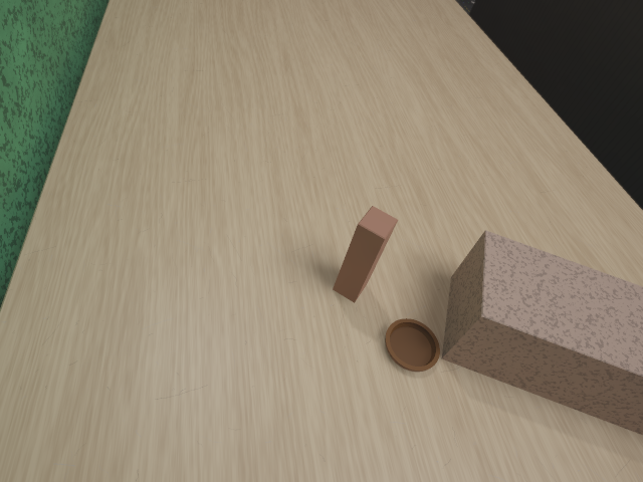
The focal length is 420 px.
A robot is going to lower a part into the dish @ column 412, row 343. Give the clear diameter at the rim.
4.3 centimetres

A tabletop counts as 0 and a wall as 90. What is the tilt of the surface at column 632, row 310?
0°

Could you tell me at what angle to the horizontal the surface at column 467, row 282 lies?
90°

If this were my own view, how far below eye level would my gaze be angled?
48°

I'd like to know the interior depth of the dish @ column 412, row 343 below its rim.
0.6 centimetres

